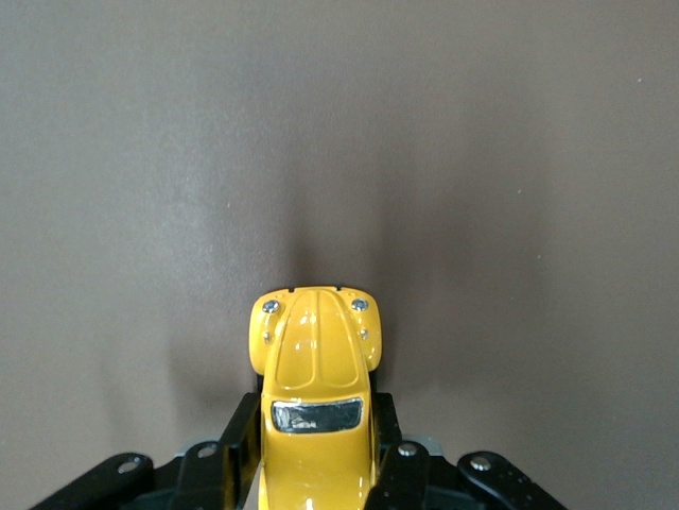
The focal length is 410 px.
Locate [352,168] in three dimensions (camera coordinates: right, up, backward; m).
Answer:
(0.004, 0.034, -0.155)

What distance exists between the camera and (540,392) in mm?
171

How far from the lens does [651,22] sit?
0.160 metres

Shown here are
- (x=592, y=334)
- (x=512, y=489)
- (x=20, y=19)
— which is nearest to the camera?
(x=512, y=489)

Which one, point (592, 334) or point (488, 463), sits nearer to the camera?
point (488, 463)

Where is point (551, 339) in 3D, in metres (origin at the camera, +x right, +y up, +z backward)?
(0.086, -0.033, -0.170)

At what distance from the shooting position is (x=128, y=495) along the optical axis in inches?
3.99

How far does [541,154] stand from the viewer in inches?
6.35

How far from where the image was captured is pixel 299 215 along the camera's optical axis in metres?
0.155

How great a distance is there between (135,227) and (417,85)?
11.7cm

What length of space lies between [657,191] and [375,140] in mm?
119

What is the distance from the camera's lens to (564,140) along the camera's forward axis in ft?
0.530

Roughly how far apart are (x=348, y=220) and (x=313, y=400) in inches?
2.62

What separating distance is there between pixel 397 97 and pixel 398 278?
6.9 centimetres

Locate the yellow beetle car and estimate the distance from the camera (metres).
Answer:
(316,408), 0.125 metres

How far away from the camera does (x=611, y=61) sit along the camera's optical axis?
16.0 cm

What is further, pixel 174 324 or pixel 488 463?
pixel 174 324

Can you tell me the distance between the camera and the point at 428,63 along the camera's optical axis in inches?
6.06
